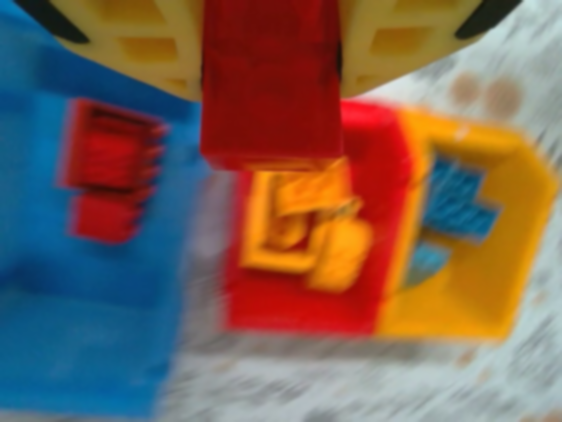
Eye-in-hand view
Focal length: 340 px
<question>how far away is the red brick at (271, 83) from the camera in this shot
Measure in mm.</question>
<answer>70 millimetres</answer>
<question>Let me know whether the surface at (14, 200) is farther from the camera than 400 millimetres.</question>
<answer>No</answer>
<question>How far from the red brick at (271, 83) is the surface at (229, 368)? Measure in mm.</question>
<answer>331 millimetres</answer>
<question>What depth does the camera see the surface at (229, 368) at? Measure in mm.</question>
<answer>341 millimetres</answer>
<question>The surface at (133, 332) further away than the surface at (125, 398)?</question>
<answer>Yes</answer>
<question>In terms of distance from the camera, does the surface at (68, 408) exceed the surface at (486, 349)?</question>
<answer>No</answer>
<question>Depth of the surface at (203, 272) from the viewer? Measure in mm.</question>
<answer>314 millimetres</answer>
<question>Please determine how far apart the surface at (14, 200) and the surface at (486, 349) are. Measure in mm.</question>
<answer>487 millimetres</answer>
